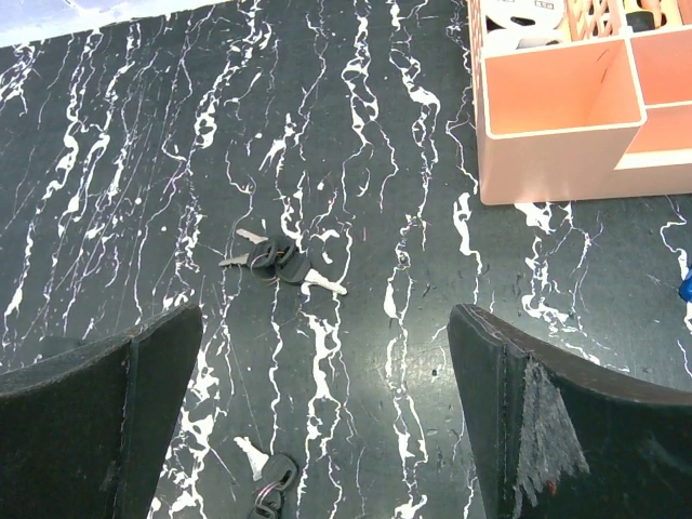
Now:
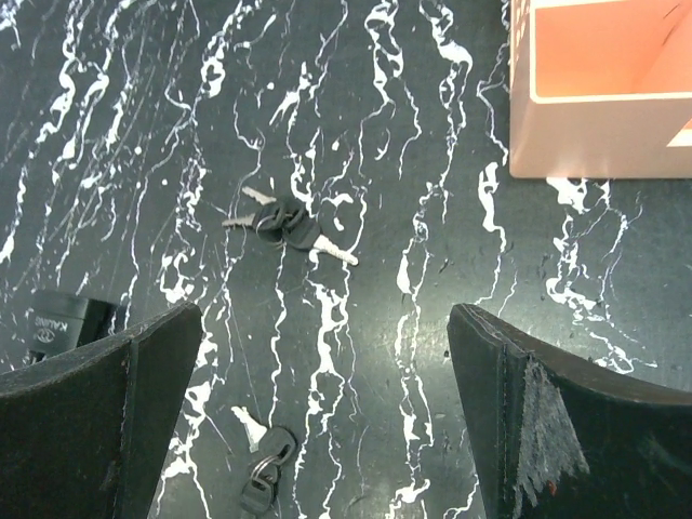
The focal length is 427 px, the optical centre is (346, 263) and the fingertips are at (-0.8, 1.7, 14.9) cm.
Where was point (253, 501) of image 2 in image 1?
out of view
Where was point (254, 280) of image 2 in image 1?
[251, 315]
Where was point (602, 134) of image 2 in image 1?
[556, 162]
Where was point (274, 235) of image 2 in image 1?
[268, 271]
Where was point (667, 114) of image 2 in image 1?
[611, 141]
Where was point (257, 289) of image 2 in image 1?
[254, 323]
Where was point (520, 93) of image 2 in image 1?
[483, 130]
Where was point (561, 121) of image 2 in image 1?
[518, 153]
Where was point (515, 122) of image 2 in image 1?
[481, 156]
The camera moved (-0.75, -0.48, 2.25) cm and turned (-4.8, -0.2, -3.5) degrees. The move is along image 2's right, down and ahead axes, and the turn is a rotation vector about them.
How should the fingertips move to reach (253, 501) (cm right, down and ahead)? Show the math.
Same point in image 1: out of view, so can't triangulate
Depth by eye: about 27.4 cm
Right of the camera: about -6.1 cm
Down from the camera: about 15.4 cm
From the fingertips = (right, down, depth) - fingertips = (-6.1, 15.4, 27.4) - (-0.8, 1.7, 14.9) = (-5.3, 13.7, 12.5) cm
Is that point where the fingertips would close? no
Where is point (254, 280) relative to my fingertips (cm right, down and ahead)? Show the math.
Same point in image 1: (251, 315)
Lens distortion: small
With the camera's turn undone = (251, 315) rotated by (4.8, 0.2, 3.5) degrees = (251, 273)
Disparity in y = 273 - 280 = -7 px, too small to triangulate
Depth by eye: about 32.6 cm
Right of the camera = (x - centre x) * depth / focal length = (254 - 346) * 32.6 / 427 = -7.0 cm
Down from the camera = (y - centre y) * depth / focal length = (280 - 263) * 32.6 / 427 = 1.3 cm
From the fingertips = (right, down, depth) - fingertips = (-7.0, 1.3, 32.6) - (-0.8, 1.7, 14.9) = (-6.2, -0.4, 17.7) cm
Is that point where the fingertips would close? no
